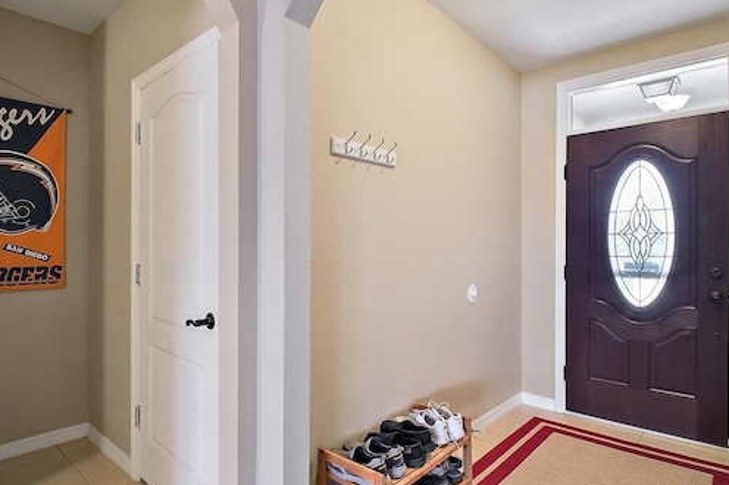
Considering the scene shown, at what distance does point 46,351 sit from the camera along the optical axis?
259cm

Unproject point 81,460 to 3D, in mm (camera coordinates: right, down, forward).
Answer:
(-1597, 1230, 2388)

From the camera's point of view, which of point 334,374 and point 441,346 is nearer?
point 334,374

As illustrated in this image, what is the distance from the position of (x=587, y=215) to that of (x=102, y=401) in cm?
346

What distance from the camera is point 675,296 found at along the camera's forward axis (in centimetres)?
291

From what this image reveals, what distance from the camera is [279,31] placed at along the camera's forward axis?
1.36 metres

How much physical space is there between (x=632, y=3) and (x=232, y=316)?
9.13ft

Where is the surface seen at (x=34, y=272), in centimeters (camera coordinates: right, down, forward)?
(-198, 18, 253)

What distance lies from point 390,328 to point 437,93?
4.61 feet

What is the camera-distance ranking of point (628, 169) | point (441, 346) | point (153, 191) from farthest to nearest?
point (628, 169), point (441, 346), point (153, 191)

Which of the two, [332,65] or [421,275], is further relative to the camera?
[421,275]

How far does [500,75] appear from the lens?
326cm

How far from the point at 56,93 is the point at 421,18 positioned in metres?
2.25

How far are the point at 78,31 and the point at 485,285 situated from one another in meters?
3.15

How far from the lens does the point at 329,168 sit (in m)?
1.90

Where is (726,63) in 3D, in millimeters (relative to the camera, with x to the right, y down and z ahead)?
(2271, -1122, 2814)

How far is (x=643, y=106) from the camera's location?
3075 millimetres

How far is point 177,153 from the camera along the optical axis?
196 cm

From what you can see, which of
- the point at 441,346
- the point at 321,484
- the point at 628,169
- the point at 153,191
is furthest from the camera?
the point at 628,169

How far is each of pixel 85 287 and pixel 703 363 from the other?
3.96 m

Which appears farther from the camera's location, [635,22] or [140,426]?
[635,22]

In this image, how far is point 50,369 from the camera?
2593 mm

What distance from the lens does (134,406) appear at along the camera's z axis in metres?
2.19
